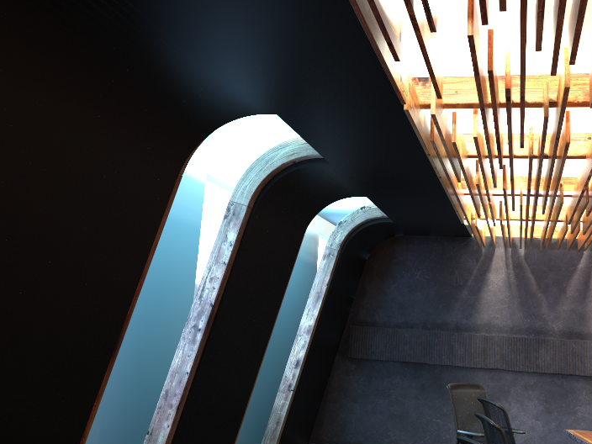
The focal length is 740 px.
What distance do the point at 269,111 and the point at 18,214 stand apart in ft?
5.71

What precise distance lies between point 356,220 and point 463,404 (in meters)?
2.63

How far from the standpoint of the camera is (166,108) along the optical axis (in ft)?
14.1

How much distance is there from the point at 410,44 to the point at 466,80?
0.53 m

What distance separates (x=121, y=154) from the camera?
4212 mm

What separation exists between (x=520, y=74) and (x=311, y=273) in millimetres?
9388

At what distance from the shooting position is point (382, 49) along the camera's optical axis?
127 inches

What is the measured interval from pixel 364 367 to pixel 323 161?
17.1 feet

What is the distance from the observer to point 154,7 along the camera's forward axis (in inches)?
127

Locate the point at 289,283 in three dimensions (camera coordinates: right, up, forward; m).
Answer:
(-0.09, -0.93, 11.39)

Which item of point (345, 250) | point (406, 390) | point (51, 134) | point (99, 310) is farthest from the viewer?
point (406, 390)

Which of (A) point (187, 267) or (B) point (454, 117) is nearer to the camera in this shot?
(B) point (454, 117)

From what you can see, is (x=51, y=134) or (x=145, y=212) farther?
(x=145, y=212)

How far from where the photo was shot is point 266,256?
691 cm

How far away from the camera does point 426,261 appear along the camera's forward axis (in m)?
10.6

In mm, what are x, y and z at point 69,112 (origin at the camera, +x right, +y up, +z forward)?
(-1125, 547, 3668)

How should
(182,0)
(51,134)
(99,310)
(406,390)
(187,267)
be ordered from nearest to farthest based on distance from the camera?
(182,0)
(51,134)
(99,310)
(187,267)
(406,390)

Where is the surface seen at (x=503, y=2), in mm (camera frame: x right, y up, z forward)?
(757, 800, 2601)

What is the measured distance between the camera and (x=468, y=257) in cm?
1048

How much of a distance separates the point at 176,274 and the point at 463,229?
3.98 metres

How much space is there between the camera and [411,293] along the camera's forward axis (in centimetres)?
1064

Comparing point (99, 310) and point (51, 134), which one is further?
point (99, 310)

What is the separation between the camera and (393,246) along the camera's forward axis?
10.8 metres
